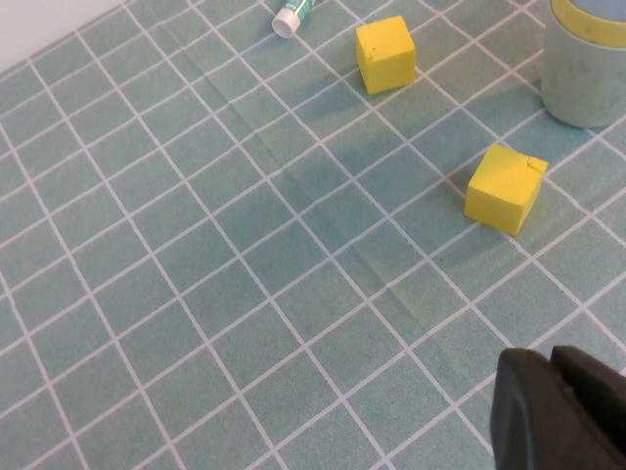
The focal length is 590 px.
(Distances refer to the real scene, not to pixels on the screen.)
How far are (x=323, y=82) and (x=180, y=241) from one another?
164 mm

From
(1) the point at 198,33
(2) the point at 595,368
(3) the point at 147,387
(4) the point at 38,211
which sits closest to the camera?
(2) the point at 595,368

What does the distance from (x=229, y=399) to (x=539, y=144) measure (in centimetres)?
26.1

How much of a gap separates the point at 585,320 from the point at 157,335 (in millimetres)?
257

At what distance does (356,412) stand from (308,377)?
3.5cm

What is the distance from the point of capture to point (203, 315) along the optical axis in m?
0.38

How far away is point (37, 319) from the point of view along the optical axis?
398mm

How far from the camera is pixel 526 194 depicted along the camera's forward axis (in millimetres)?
347

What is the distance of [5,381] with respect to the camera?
380 mm

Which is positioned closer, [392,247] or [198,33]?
[392,247]

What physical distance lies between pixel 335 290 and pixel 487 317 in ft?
0.30

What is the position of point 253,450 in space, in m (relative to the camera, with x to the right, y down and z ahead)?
(-0.034, 0.118, 0.337)

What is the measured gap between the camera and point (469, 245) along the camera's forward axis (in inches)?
14.77

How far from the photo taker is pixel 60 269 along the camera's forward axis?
1.358 feet

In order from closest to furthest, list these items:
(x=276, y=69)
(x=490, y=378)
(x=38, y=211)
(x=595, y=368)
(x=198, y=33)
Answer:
(x=595, y=368), (x=490, y=378), (x=38, y=211), (x=276, y=69), (x=198, y=33)

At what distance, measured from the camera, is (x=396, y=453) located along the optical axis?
32.4 centimetres

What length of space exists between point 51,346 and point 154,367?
0.07 meters

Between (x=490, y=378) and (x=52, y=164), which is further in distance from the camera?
(x=52, y=164)

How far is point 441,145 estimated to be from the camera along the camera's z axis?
41.3 cm

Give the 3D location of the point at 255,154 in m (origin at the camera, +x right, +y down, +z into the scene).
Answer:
(-0.043, -0.064, 0.435)

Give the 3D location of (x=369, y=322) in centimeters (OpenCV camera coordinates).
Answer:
(3.3, 4.9, 36.1)

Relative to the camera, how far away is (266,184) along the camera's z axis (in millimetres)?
421

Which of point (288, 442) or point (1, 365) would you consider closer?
point (288, 442)
